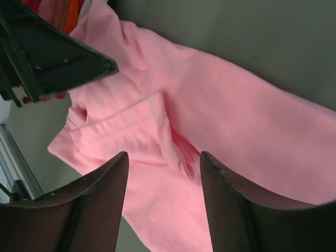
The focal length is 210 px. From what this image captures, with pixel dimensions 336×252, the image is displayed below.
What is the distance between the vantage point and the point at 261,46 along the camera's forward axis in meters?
0.165

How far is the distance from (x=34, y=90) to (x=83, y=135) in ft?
0.394

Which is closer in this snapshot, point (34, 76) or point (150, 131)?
point (34, 76)

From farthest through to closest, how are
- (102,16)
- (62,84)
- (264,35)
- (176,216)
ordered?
1. (102,16)
2. (176,216)
3. (62,84)
4. (264,35)

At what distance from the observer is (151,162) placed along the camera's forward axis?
219mm

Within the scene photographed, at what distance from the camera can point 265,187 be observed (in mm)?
163

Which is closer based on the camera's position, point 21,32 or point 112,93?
point 21,32

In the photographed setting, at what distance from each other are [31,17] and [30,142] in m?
0.347

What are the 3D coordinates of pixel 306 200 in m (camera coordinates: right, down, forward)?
(0.097, 0.052, 0.147)

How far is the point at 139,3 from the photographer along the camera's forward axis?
0.246 metres

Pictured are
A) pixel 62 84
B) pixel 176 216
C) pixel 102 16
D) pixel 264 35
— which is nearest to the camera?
pixel 264 35

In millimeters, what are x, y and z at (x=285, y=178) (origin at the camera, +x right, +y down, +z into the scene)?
(86, 38, 155)

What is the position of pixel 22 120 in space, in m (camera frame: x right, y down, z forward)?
(-0.320, -0.012, 0.467)

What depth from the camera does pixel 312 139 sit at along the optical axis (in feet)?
0.476

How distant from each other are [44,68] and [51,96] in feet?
0.077

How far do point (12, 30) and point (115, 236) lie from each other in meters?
0.166

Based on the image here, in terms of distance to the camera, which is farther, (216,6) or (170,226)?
(170,226)

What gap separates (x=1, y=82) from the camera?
0.522 ft

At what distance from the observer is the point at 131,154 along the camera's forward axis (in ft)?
0.780

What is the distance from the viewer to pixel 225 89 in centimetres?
18.2

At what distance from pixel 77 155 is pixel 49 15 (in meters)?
0.182

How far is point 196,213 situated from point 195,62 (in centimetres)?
14.0

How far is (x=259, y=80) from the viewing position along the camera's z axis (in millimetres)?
164
